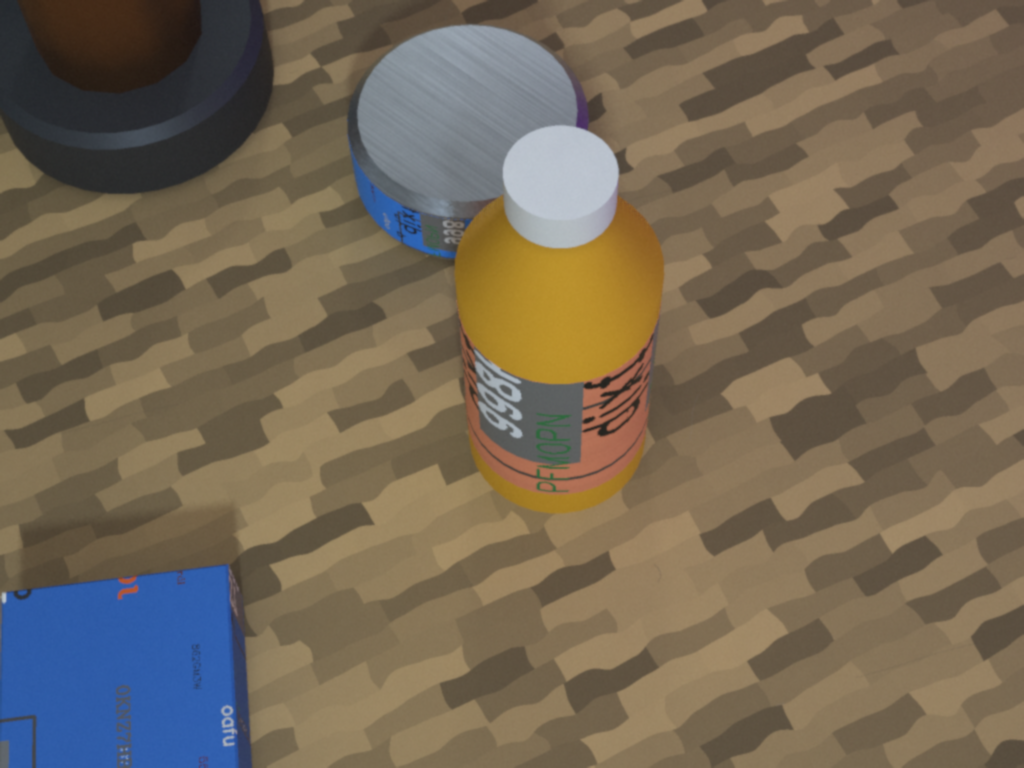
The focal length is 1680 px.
The 3D distance between pixel column 25, row 93 and the bottle at pixel column 558, row 325 comes to 24.7 centimetres.
In this photo, of the bottle at pixel column 558, row 325 and pixel column 67, row 62, the one closer to the camera is the bottle at pixel column 558, row 325.
From the lens, the can at pixel column 451, row 126 is about 58.6 centimetres away.
distance from the can at pixel column 451, row 126 to pixel column 477, row 25 is roughly 4.6 centimetres
The camera sees pixel column 977, row 572 at a depth of 54.0 centimetres.
Pixel column 180, row 3 and pixel column 566, row 316 sit about 21.5 centimetres from each other.
Measured from the camera, pixel column 180, row 3 is 58.3 centimetres away.
Seen from the camera, pixel column 25, row 93 lies at a depth of 59.6 centimetres.
